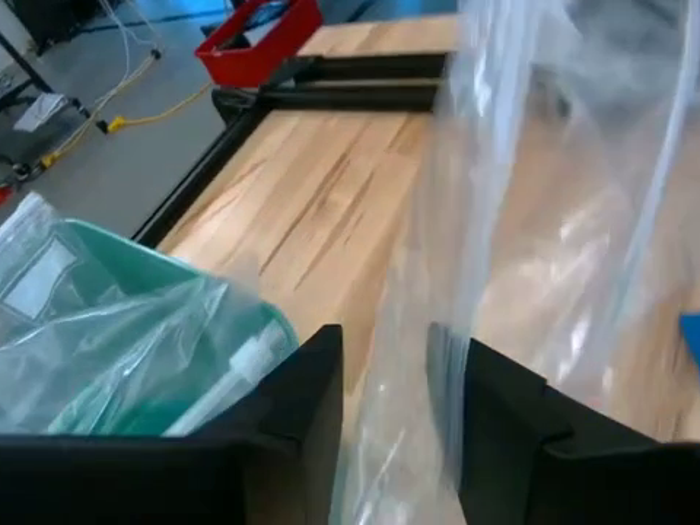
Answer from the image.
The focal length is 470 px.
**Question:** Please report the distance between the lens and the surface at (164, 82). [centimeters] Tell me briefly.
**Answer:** It's roughly 260.9 centimeters from the lens.

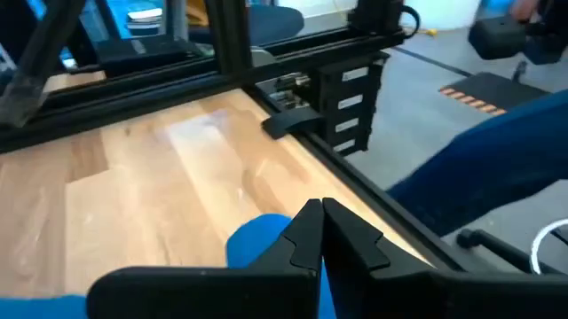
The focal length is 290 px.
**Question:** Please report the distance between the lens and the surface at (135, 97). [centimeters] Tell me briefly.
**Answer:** It's roughly 29.9 centimeters from the lens.

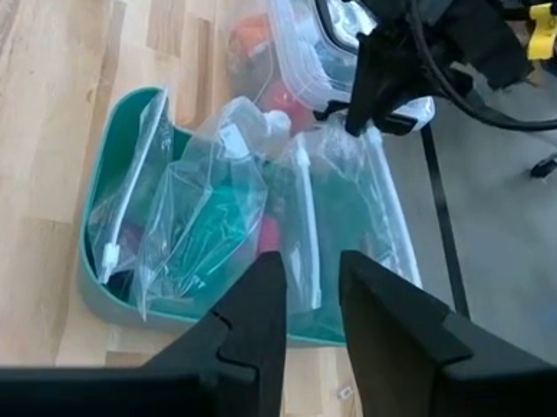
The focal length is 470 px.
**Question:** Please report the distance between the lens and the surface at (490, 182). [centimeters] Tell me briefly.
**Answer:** It's roughly 221.8 centimeters from the lens.

